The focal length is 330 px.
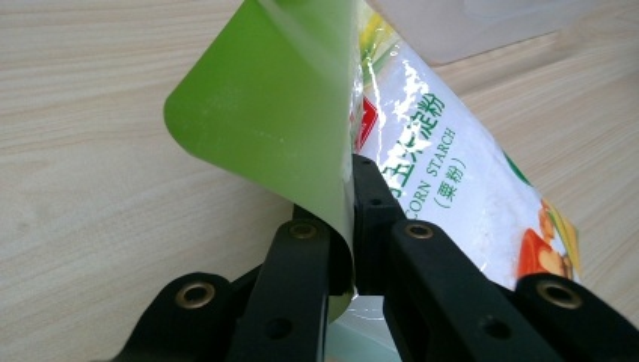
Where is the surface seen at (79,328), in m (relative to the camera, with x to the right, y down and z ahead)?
(-0.096, 0.058, 0.129)

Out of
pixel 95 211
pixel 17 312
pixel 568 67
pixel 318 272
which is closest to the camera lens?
pixel 318 272

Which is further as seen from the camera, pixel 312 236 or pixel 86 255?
pixel 86 255

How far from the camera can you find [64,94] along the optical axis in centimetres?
16.6

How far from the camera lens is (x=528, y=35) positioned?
0.992 feet

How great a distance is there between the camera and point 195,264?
0.492 ft

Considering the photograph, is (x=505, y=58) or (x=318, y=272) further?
(x=505, y=58)

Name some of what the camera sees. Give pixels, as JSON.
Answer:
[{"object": "bag", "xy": [452, 187]}]

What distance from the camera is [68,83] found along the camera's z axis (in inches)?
6.66

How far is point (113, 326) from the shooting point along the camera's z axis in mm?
132

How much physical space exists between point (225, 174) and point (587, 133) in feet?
0.97

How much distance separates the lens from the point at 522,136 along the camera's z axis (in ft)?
0.81

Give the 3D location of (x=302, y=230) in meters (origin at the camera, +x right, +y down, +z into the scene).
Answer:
(-0.004, 0.012, 0.081)

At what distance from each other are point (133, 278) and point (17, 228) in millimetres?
52

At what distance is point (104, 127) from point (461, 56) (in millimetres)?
260

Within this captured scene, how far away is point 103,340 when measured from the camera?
0.424 ft

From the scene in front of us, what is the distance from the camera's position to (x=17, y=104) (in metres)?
0.16

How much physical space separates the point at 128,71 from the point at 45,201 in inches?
3.19
